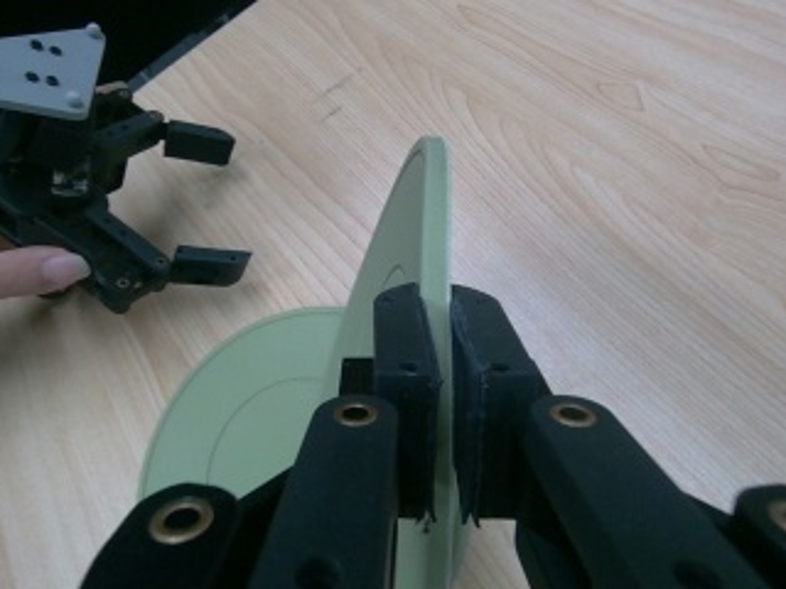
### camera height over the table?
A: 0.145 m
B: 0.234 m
B

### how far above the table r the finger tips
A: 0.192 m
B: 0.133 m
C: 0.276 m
B

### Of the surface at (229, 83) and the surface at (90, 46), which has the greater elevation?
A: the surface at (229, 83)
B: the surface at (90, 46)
B

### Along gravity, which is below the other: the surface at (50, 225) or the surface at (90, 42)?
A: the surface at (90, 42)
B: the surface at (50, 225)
B

